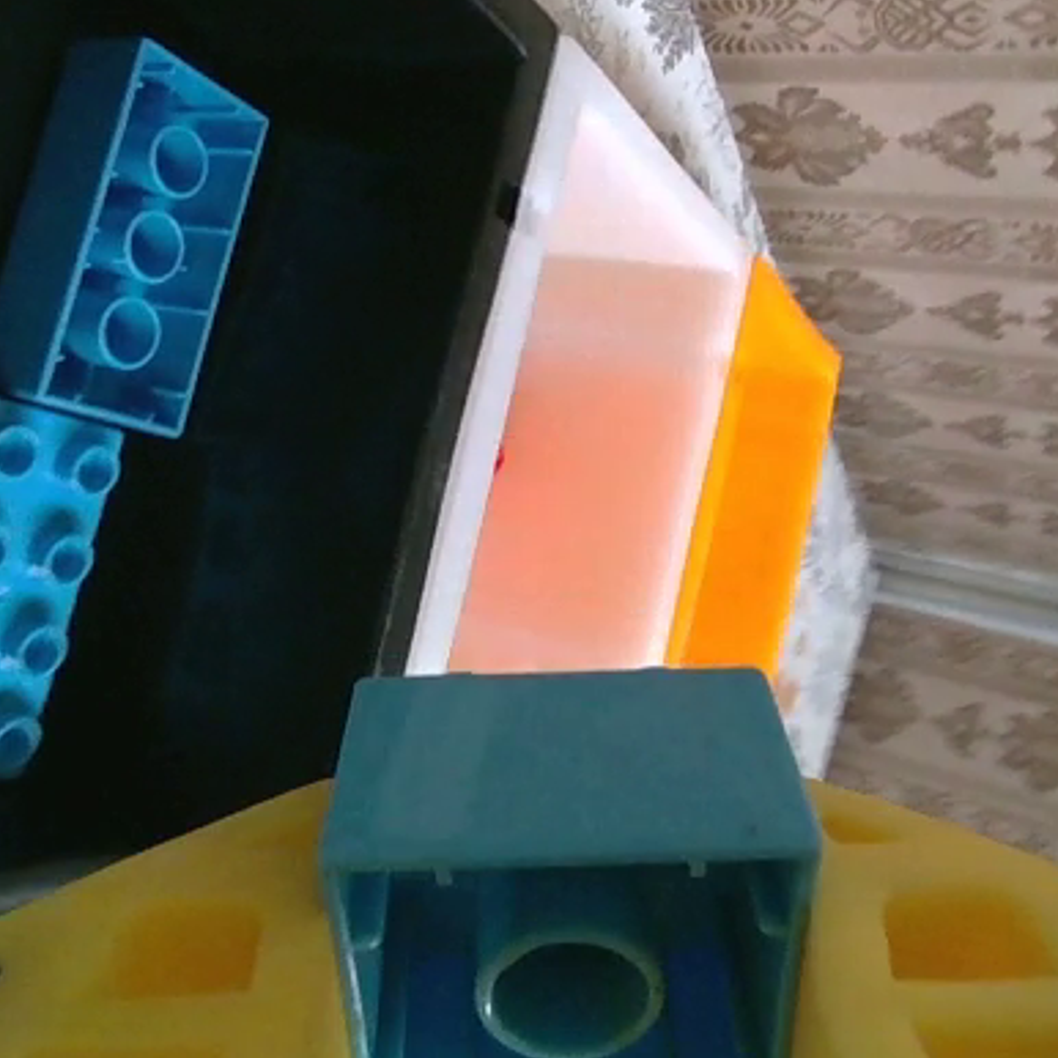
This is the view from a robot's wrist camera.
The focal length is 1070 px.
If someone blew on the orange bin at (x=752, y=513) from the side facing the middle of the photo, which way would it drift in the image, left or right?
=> right
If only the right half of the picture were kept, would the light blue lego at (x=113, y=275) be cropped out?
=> yes
